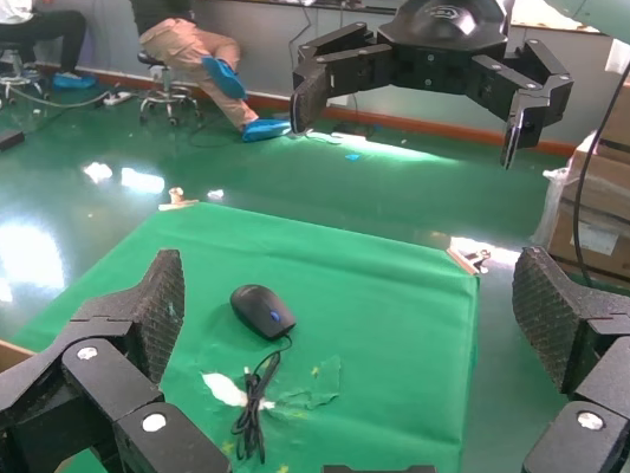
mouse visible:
yes
